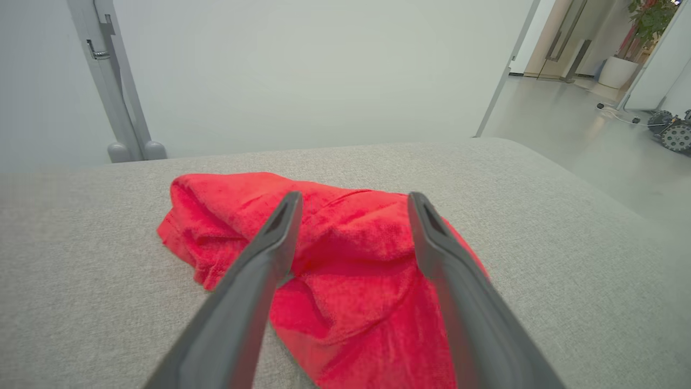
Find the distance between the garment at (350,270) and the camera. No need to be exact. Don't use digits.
Sixteen centimetres.
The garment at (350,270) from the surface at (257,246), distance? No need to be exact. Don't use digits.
Nine centimetres.
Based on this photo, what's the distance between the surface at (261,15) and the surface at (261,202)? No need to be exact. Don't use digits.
Forty-nine centimetres.
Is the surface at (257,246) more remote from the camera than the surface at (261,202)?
No.
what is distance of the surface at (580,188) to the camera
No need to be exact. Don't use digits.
Forty-four centimetres.
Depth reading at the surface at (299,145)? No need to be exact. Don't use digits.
Seventy centimetres.
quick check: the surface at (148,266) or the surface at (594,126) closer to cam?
The surface at (148,266).
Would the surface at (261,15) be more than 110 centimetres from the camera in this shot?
No.
